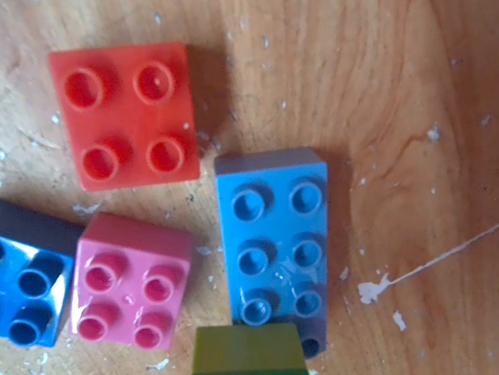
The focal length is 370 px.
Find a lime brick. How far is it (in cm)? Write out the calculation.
Location: (232, 349)
Edge pixels: (194, 350), (300, 346)
Apparent size = sqrt((300 - 194)^2 + (350 - 346)^2) = 106 px
Real size ≈ 3.0 cm
Distance from the camera = focal length * real size / apparent size = 370 * 3.0 / 106 = 10.5 cm
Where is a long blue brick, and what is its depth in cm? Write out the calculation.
Location: (272, 186)
Edge pixels: (225, 260), (326, 250)
Apparent size = sqrt((326 - 225)^2 + (260 - 250)^2) = 101 px
Real size ≈ 3.0 cm
Distance from the camera = focal length * real size / apparent size = 370 * 3.0 / 101 = 11.0 cm
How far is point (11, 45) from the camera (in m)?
0.098
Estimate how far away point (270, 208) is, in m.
0.104
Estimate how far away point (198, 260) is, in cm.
12.9
